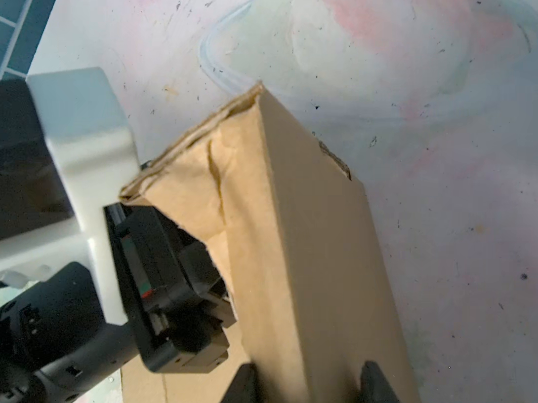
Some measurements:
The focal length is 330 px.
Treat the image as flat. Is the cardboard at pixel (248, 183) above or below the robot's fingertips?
above
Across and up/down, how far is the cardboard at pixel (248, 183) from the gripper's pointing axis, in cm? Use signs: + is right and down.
(-1.4, -4.9)
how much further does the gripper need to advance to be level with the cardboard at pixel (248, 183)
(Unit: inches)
0.7
